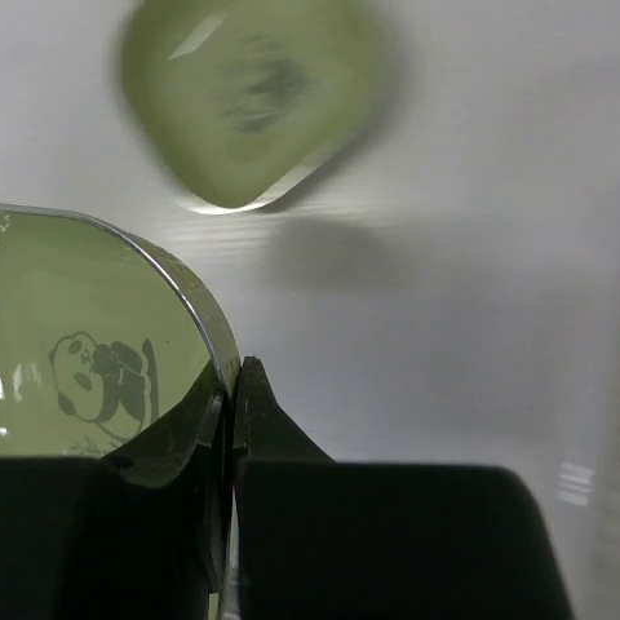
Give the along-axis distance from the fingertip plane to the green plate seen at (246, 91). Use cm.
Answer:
Approx. 22.4 centimetres.
